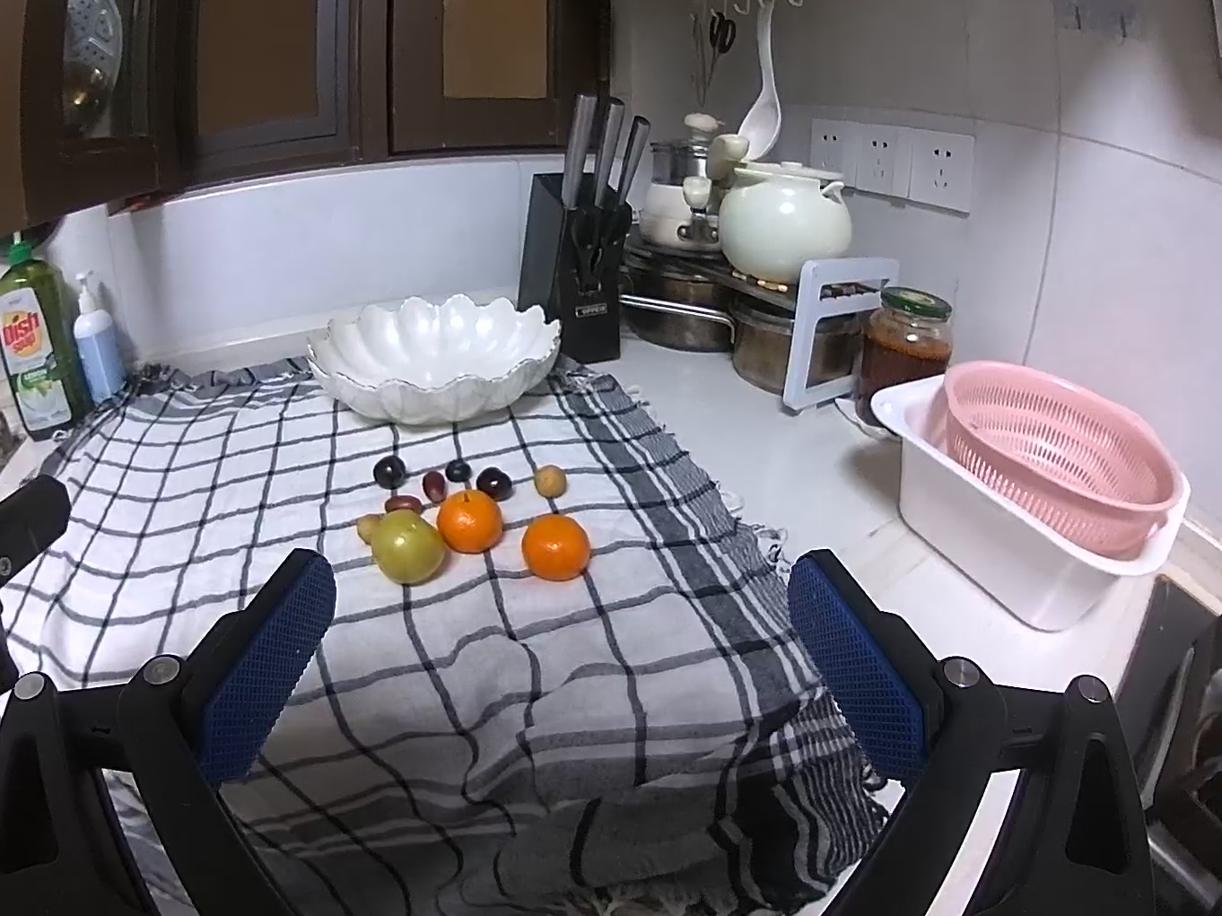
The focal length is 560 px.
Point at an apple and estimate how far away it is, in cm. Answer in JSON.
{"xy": [406, 545], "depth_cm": 33.1}
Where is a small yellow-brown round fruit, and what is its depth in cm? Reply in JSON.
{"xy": [551, 481], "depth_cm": 43.4}
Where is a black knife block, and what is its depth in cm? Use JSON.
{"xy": [571, 249], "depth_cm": 62.7}
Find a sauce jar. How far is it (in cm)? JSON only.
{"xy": [904, 335], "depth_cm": 48.4}
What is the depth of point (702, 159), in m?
0.680
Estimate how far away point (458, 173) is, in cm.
71.6
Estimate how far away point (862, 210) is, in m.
0.615
